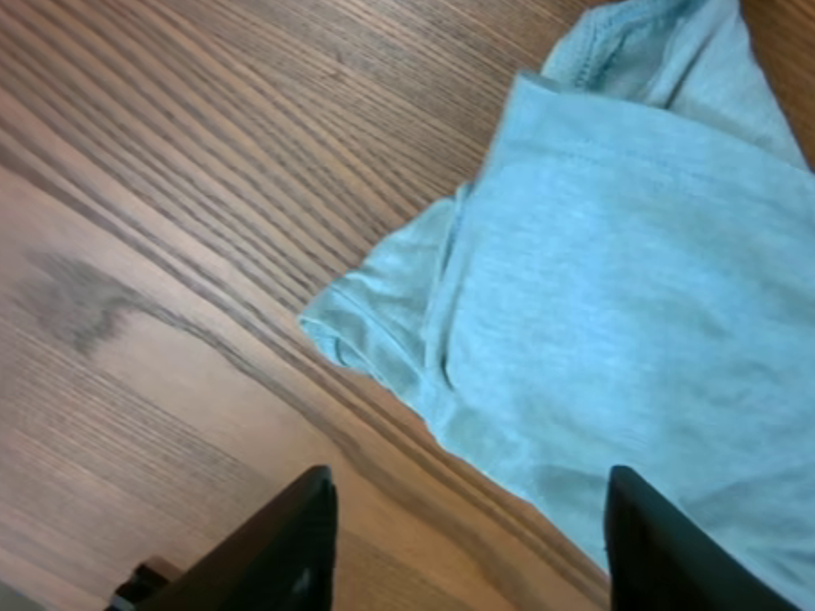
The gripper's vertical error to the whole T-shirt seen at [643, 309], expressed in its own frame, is 2.2 centimetres down.
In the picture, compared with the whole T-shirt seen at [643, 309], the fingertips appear lower.
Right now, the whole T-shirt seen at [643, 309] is 12.3 centimetres from the gripper tips.
